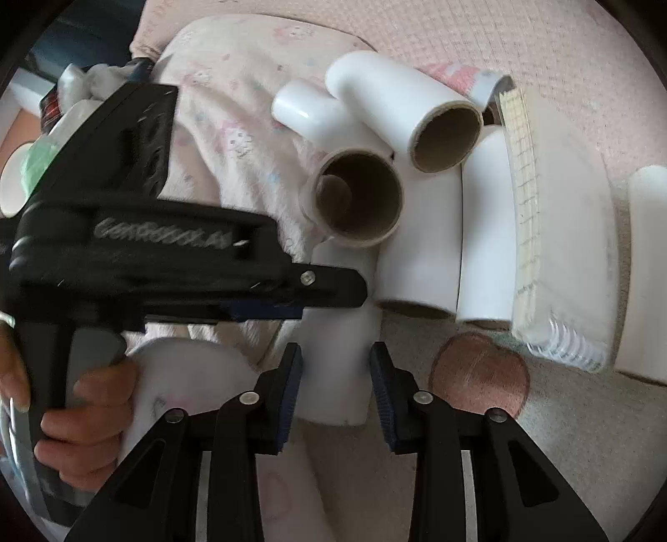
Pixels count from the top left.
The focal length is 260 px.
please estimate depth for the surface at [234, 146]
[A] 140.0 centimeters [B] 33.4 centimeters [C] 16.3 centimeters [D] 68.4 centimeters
[C] 16.3 centimeters
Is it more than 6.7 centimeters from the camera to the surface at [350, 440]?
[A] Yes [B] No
[A] Yes
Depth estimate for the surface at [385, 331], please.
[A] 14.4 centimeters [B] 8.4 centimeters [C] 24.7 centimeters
[A] 14.4 centimeters
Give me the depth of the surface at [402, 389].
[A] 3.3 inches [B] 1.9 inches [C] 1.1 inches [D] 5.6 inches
[A] 3.3 inches
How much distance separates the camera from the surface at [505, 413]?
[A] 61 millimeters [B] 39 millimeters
[A] 61 millimeters
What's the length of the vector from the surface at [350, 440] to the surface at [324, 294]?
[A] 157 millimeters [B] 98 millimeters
[B] 98 millimeters
